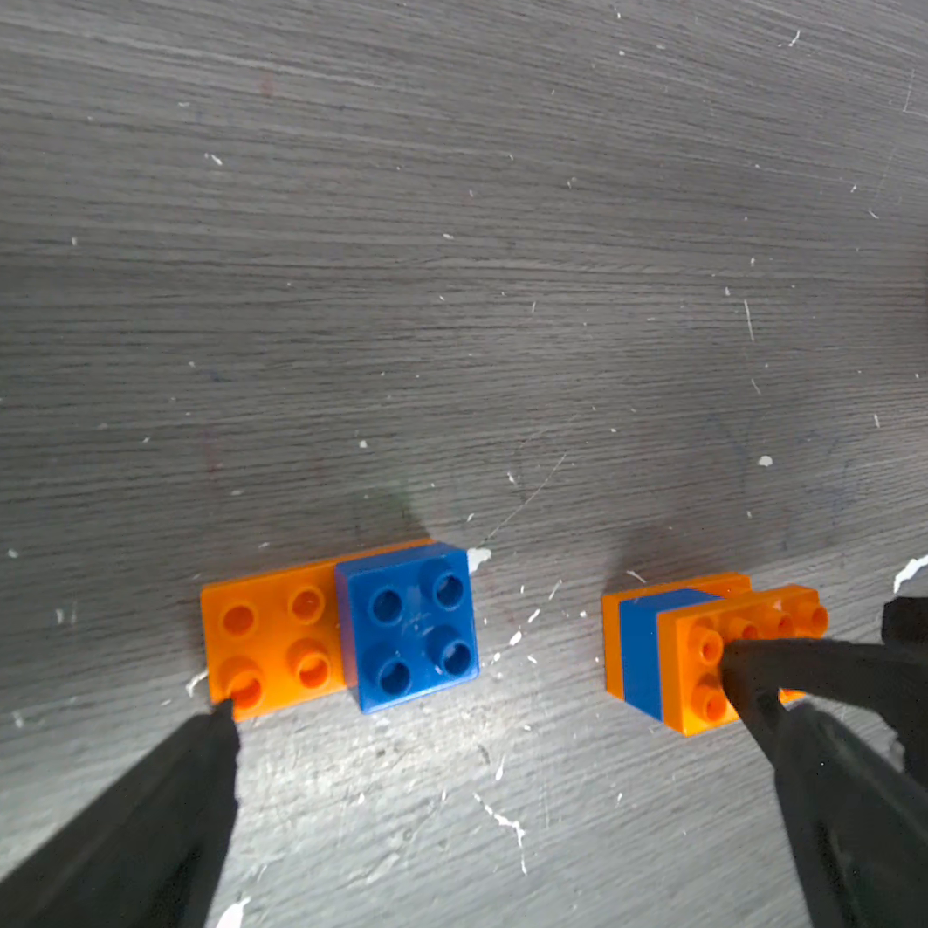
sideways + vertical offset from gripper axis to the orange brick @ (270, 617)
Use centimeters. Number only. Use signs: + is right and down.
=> (-5.7, 2.1)
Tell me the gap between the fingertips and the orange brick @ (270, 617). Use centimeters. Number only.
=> 7.8
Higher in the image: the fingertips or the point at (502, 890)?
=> the fingertips
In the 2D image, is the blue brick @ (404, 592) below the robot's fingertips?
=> no
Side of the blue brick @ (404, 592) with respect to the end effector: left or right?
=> left
